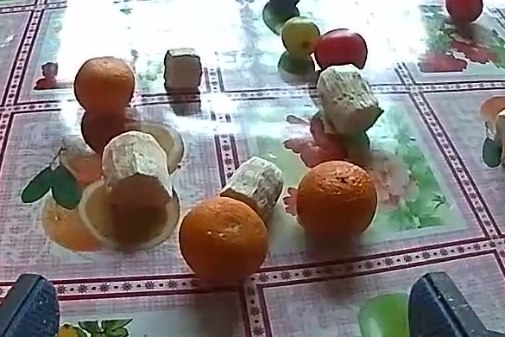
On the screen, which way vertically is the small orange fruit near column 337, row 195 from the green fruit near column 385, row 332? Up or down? up
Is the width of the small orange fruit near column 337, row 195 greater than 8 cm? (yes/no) no
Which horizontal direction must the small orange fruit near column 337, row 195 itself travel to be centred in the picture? left
